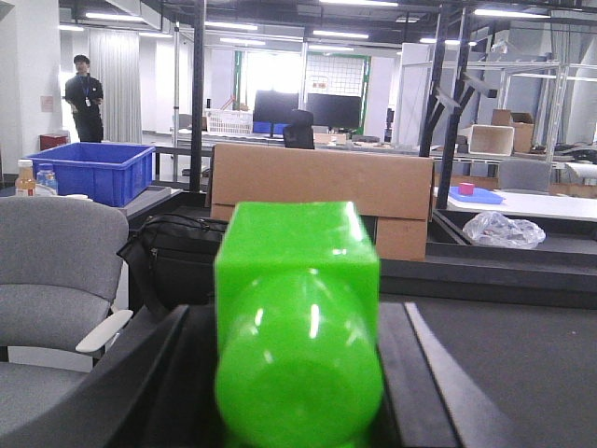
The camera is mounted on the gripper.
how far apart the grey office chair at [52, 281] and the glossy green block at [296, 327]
Measured in 3D, the distance from the grey office chair at [52, 281] to the glossy green block at [296, 327] is 131.4 centimeters.
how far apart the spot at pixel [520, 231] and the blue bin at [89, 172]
Measured in 3D, the distance from the spot at pixel [520, 231] to the blue bin at [89, 172] is 149.0 centimeters.
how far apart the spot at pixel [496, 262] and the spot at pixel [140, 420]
Measured in 3D, the distance from the spot at pixel [496, 262] to the spot at pixel [140, 420] is 125.1 centimeters.
